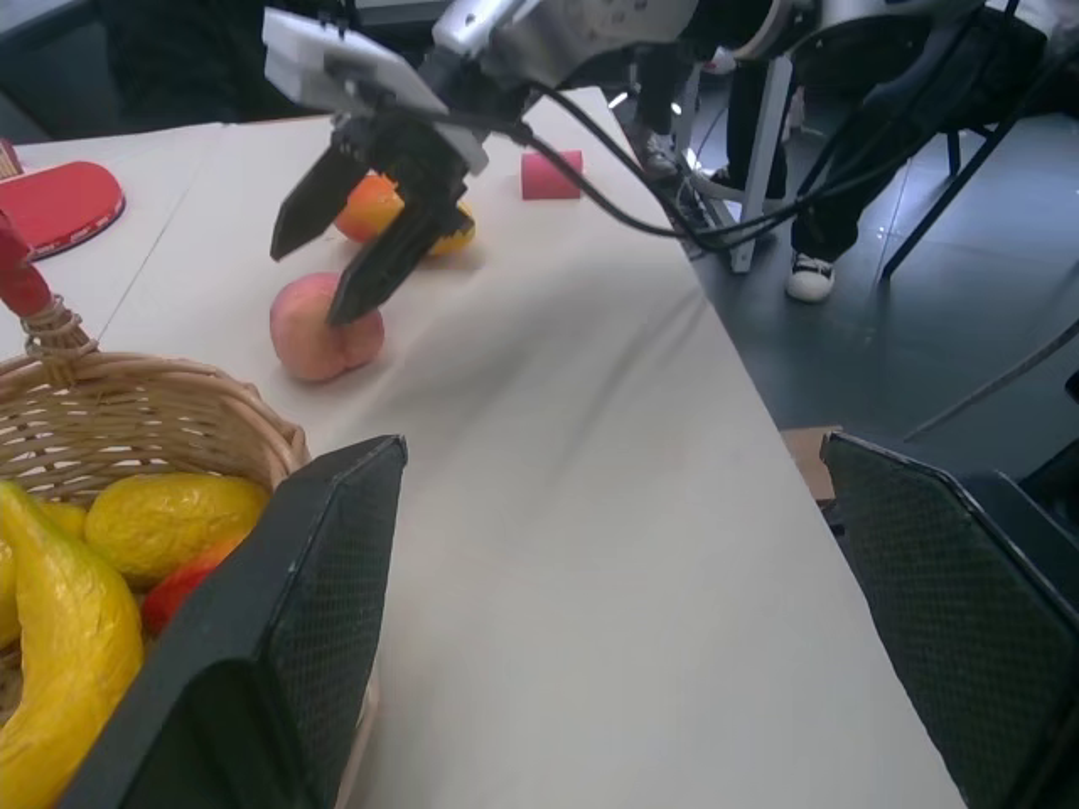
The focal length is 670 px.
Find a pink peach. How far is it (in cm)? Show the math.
Location: (316, 353)
Edge pixels: (305, 276), (344, 372)
Size in pixels = √((344 − 305)² + (372 − 276)²) = 104 px
Actual size ≈ 5.5 cm
Distance = focal length × actual size ÷ size in pixels = 670 × 5.5 ÷ 104 = 35.4 cm
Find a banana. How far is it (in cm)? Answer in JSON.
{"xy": [76, 605], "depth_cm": 22.2}
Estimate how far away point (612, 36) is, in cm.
30.5
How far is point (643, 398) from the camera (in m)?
0.37
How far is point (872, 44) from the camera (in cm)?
30.8
